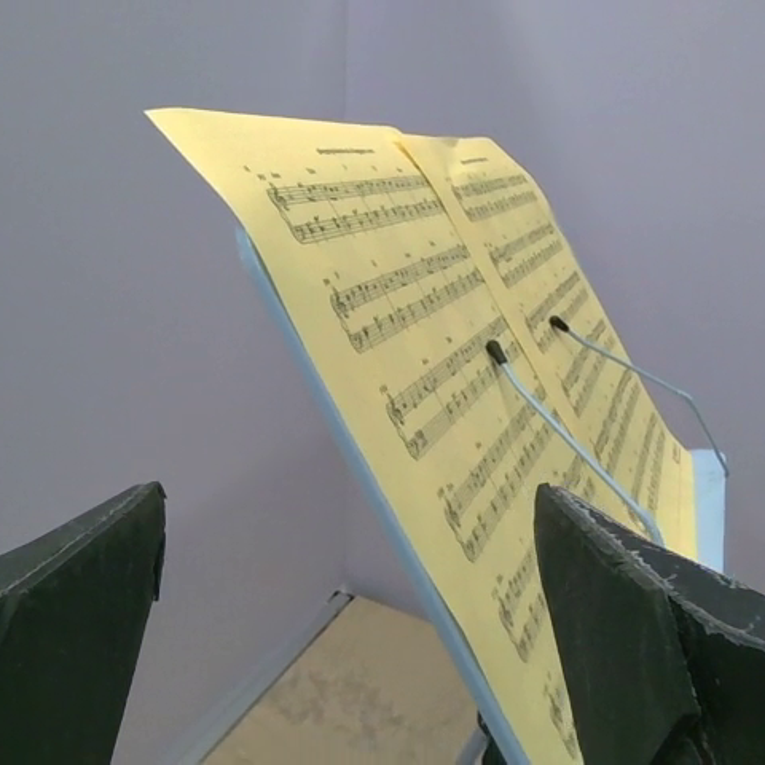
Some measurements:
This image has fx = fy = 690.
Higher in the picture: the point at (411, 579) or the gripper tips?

The gripper tips are higher in the picture.

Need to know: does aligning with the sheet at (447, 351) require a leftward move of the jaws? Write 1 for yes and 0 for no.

0

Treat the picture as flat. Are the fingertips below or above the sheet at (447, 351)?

The fingertips appear below the sheet at (447, 351) in the picture.

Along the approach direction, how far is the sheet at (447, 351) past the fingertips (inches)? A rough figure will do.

5 in along the approach axis.

